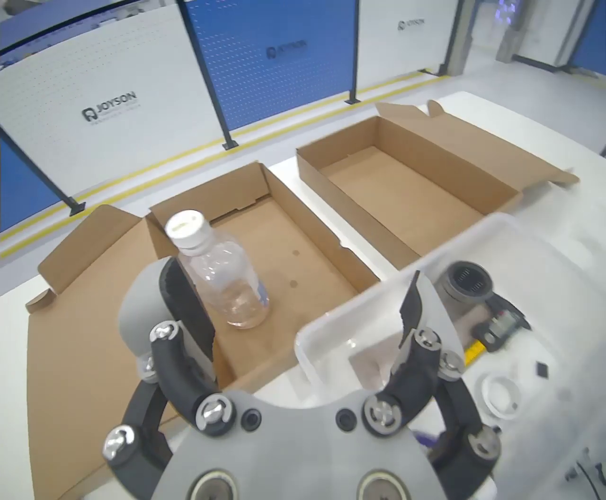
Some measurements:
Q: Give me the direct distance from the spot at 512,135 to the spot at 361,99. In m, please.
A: 2.366 meters
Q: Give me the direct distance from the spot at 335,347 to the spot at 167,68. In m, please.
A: 2.252 meters
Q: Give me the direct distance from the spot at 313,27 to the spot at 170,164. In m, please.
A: 1.725 meters
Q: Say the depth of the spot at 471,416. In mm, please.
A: 69 millimeters
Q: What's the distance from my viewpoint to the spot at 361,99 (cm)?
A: 238.7 centimeters
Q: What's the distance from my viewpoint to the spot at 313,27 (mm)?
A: 1806 millimeters
